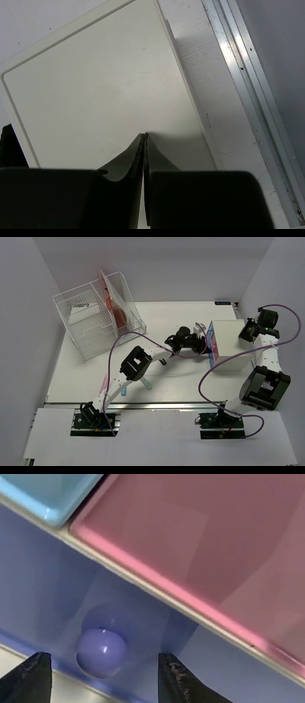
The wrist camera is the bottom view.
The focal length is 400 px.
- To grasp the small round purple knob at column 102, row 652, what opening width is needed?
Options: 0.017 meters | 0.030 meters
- 0.017 meters
